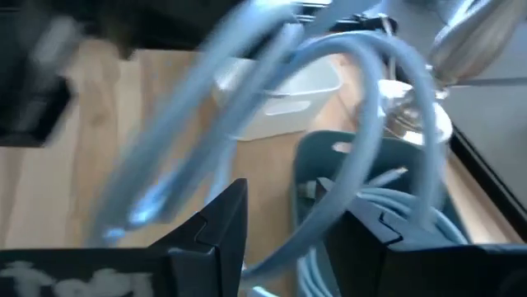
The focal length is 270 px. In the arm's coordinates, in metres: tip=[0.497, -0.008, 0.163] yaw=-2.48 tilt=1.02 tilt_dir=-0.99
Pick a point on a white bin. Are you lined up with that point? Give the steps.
White bin: at (295, 103)
Where the gripper would land if it went straight down: (248, 280)
Error right in the image ≈ 0.038 m
Error up in the image ≈ 0.167 m
Image right, in the arm's axes = (cos(yaw), sin(yaw)) = (cos(-2.48), sin(-2.48)) = (-0.789, -0.614)
Image up, in the arm's axes = (-sin(yaw), cos(yaw)) = (0.614, -0.789)
Move = error right × image right + error up × image up = 0.038 × (-0.789, -0.614) + 0.167 × (0.614, -0.789) = (0.073, -0.155) m
Goal = tip + move = (0.497, -0.008) + (0.073, -0.155) = (0.570, -0.163) m
Distance to move = √(0.073² + (-0.155)²) = 0.171 m
Lined up (within 0.02 m)? 0.171 ≥ 0.02, so no
